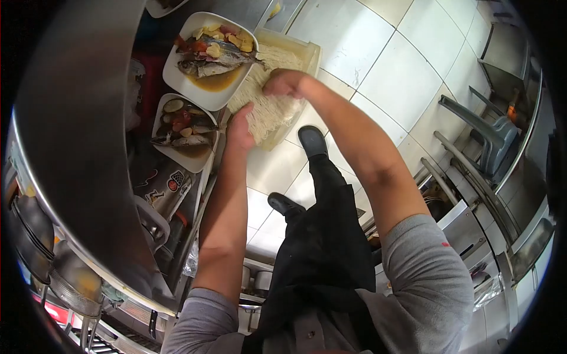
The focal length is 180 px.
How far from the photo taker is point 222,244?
287 millimetres

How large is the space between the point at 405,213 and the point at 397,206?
0.014 m

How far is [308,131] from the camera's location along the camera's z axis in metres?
0.829

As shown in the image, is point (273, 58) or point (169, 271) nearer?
point (273, 58)

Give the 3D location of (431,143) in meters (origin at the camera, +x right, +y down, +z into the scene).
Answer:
(0.939, -0.199, 0.855)

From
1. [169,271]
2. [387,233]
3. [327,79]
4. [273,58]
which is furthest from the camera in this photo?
[327,79]

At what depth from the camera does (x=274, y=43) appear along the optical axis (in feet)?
1.333

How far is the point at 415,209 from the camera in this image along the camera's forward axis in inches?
7.10

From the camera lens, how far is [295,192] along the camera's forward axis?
1.123 metres

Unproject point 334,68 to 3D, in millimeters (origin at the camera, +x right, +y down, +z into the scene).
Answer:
(225, -469, 680)

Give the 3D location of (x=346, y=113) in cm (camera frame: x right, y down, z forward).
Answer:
(10.1, -9.9, 27.0)

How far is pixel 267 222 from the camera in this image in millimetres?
1304

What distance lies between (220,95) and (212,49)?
8.0 centimetres

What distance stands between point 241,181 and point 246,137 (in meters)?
0.115

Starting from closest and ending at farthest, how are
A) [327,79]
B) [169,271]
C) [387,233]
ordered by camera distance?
[387,233]
[169,271]
[327,79]

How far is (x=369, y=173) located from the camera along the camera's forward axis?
0.861 ft

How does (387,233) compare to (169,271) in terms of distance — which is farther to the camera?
(169,271)

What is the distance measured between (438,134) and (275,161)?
1012 millimetres

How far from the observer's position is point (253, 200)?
1232 millimetres

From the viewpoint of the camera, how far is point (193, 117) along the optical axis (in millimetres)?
292

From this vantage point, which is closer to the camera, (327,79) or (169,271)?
(169,271)

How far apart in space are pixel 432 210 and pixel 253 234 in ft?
4.667

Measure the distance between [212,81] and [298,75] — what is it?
0.163 meters
